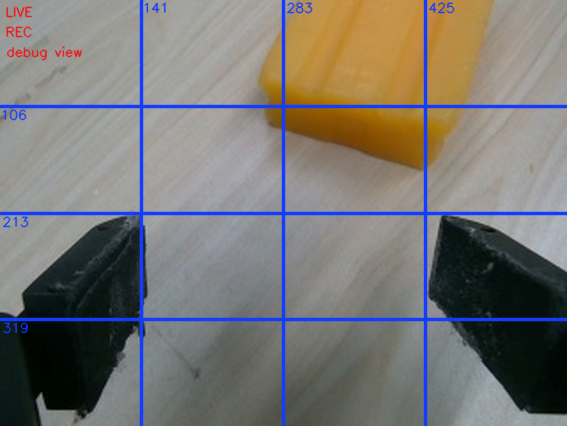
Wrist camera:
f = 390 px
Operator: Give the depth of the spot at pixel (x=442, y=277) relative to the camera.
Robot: 95 millimetres
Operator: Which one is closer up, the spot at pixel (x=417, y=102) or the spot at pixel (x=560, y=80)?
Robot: the spot at pixel (x=417, y=102)
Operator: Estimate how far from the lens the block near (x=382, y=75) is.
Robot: 134 millimetres
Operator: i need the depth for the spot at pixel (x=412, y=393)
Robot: 123 millimetres
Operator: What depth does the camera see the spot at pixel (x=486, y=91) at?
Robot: 169 millimetres
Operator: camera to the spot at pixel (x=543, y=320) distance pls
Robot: 68 millimetres
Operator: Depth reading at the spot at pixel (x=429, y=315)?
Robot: 133 millimetres
